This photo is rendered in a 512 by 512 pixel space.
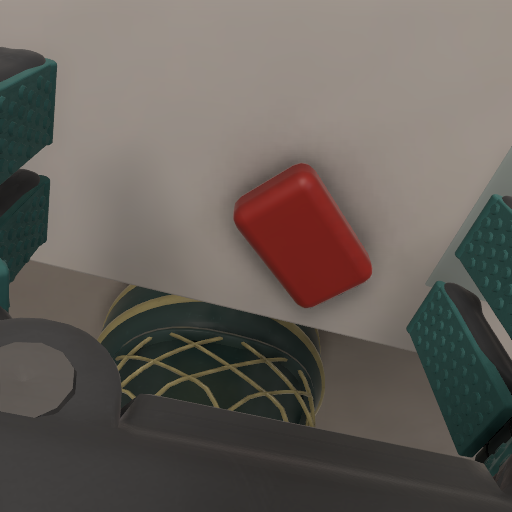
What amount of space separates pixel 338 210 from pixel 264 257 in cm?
3.3

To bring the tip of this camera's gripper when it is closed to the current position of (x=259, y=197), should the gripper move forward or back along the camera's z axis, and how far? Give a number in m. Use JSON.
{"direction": "forward", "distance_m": 0.038}

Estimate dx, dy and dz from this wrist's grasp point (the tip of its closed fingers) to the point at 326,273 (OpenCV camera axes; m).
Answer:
(0.026, 0.018, 0.051)

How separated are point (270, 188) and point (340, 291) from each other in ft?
0.168

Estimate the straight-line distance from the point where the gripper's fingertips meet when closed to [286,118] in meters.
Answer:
0.053

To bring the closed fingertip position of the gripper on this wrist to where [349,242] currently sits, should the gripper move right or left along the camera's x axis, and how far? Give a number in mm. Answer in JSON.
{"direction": "right", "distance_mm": 33}

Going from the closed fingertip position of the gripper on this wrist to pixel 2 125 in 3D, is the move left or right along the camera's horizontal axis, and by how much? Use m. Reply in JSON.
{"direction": "left", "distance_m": 0.049}

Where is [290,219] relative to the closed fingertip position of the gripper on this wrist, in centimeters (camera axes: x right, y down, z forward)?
(1.1, -0.2, 3.8)

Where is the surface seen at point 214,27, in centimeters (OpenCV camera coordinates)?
(-1.3, -7.3, 14.9)

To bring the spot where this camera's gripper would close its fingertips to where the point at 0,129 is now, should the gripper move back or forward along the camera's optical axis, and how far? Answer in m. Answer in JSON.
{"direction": "back", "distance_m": 0.041}

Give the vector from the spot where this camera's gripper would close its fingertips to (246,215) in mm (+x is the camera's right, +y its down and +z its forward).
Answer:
(-5, -4, 39)

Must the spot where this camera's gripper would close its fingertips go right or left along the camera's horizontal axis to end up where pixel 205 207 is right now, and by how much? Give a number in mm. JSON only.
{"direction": "left", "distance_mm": 21}

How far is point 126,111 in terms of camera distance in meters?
0.164

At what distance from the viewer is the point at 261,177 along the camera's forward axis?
0.177 meters

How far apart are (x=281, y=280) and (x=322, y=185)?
0.135 feet

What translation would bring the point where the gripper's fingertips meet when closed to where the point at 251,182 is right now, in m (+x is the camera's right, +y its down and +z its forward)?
(-0.003, -0.017, 0.050)

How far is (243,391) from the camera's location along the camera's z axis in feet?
3.344

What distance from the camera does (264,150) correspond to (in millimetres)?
171

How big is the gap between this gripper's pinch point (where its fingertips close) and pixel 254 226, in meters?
0.040

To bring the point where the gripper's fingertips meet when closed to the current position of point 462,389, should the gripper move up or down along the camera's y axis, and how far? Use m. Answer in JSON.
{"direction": "down", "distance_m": 0.044}
